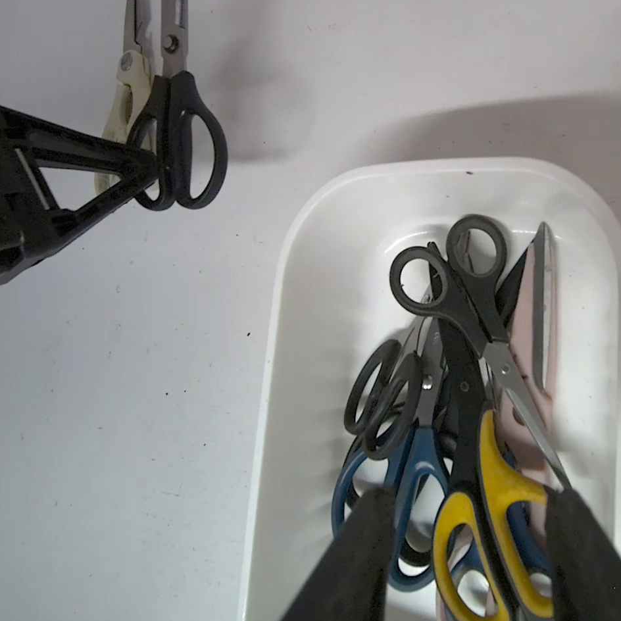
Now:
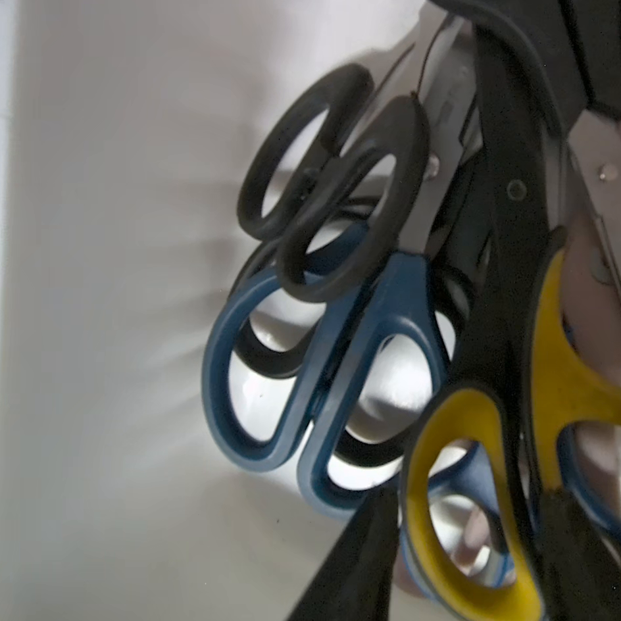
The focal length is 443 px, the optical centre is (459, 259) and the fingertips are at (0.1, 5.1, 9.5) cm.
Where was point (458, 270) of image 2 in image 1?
[449, 433]
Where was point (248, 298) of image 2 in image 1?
[351, 468]
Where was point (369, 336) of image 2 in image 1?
[410, 477]
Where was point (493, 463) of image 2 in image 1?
[468, 531]
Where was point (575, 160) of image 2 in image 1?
[489, 366]
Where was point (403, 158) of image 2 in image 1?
[414, 381]
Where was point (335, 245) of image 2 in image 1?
[389, 429]
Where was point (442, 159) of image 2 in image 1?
[434, 377]
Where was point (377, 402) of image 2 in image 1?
[424, 525]
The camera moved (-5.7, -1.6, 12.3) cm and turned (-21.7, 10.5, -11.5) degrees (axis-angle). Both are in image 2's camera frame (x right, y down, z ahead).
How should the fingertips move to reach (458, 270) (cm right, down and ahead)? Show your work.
Match in image 1: (449, 433)
Lens distortion: small
Corrected for the turn = (449, 433) rotated by (21.7, -10.5, 11.5) degrees = (353, 246)
Parallax in x = 353 - 458 = -105 px
Pixels from centre = 353 - 459 = -106 px
Depth = (focal length · move right - pixels from centre · move ahead) / parallax = (443 · (-5.7) - (-106) · 12.3) / (-105) = (-2525.1 - (-1303.8)) / (-105) = -1221.3 / (-105) = 11.6 cm
Right of the camera = (x - centre x) · depth / focal length = (458 - 459) · 11.6 / 443 = 0.0 cm
Down from the camera = (y - centre y) · depth / focal length = (270 - 259) · 11.6 / 443 = 0.3 cm
Offset = (right, down, depth) - fingertips = (0.0, 0.3, 11.6) - (0.1, 5.1, 9.5) = (-0.1, -4.8, 2.1) cm
If I closed now, would that point be between the fingertips? no
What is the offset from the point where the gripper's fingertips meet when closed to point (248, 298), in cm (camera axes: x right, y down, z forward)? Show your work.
Match in image 1: (351, 468)
Lens distortion: small, but non-square pixels can throw off triangulation
Estimated depth ≈ 12.2 cm
Right of the camera = (x - centre x) · depth / focal length = (248 - 459) · 12.2 / 443 = -5.8 cm
Down from the camera = (y - centre y) · depth / focal length = (298 - 259) · 12.2 / 443 = 1.1 cm
Offset = (right, down, depth) - fingertips = (-5.8, 1.1, 12.2) - (0.1, 5.1, 9.5) = (-5.9, -4.0, 2.7) cm
If I closed now, would that point be between the fingertips? no
